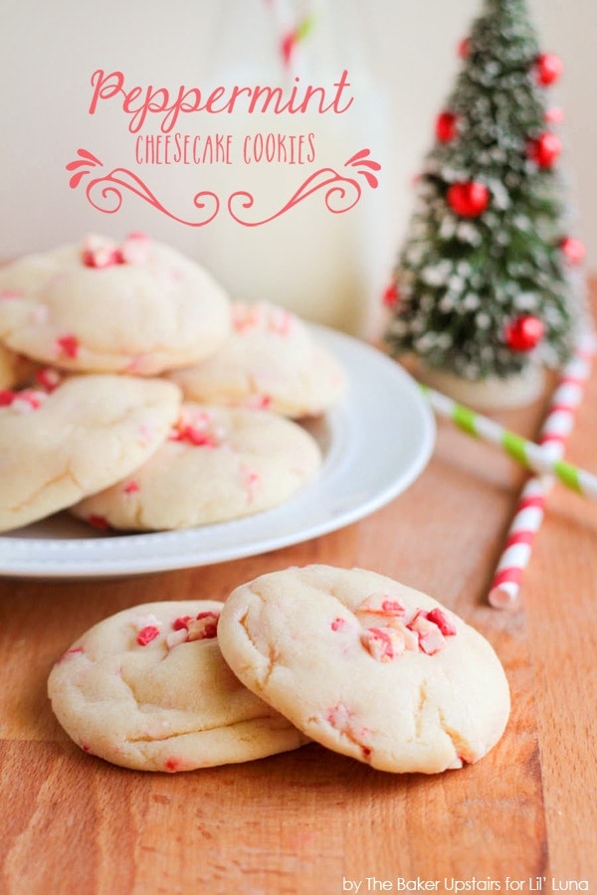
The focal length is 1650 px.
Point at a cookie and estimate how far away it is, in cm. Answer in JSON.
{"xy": [367, 666], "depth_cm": 39.1}
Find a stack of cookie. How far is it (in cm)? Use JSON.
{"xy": [287, 676], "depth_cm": 38.8}
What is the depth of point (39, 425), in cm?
47.2
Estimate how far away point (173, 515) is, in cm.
46.8
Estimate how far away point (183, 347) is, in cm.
50.3
